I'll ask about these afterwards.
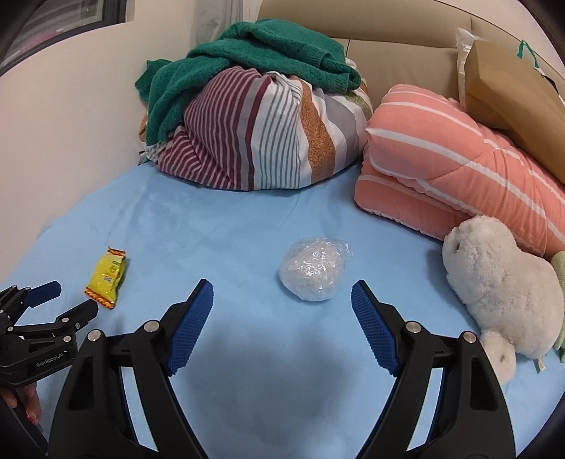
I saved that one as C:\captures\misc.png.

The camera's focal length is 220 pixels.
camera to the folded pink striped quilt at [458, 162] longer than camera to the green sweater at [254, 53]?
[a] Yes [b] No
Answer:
[b]
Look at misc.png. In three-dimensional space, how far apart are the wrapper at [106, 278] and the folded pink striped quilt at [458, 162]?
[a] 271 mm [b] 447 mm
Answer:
[b]
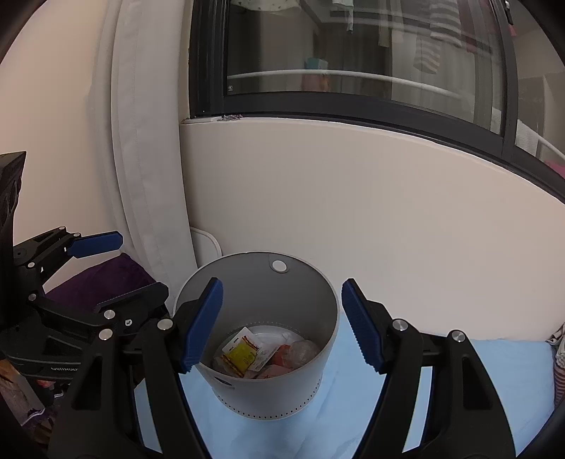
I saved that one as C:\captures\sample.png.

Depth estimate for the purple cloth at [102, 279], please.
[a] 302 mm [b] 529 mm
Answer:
[b]
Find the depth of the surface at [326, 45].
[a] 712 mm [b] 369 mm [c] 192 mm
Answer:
[b]
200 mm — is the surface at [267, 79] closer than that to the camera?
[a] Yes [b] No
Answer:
[b]
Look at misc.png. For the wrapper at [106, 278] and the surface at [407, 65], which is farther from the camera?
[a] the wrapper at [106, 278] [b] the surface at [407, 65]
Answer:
[b]
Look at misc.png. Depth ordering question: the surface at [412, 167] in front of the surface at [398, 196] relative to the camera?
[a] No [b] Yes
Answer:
[b]
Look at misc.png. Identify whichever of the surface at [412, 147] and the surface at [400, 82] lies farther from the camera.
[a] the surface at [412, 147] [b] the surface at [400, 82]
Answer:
[b]
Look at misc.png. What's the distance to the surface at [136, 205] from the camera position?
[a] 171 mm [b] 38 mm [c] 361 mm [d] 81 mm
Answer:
[c]
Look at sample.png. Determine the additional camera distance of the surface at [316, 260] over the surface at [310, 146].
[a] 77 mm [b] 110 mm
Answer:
[b]
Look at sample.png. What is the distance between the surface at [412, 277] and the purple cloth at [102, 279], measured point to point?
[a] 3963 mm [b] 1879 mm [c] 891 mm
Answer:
[c]
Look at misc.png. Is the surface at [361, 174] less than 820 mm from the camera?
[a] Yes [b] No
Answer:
[a]
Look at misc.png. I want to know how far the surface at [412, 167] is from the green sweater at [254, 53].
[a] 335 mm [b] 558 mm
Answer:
[a]
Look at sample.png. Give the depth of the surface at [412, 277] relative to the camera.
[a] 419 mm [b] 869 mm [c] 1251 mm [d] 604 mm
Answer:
[a]
